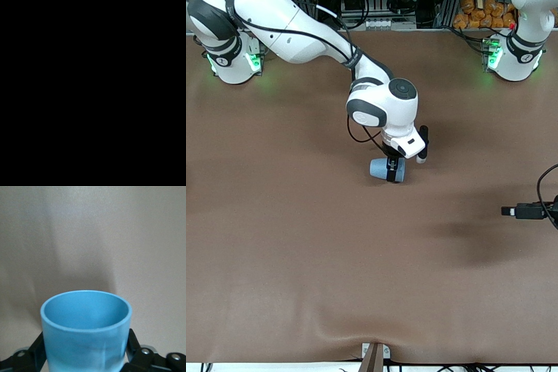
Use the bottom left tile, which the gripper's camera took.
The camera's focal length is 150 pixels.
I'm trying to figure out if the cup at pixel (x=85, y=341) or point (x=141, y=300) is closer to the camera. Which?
The cup at pixel (x=85, y=341)
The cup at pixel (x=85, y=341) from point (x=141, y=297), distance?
0.113 m
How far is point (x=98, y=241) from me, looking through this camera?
0.170 m
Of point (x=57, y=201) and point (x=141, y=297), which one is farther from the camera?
Point (x=141, y=297)
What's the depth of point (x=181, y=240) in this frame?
0.186 m
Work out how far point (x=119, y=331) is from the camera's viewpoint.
0.107 m
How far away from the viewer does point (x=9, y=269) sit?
0.159 m
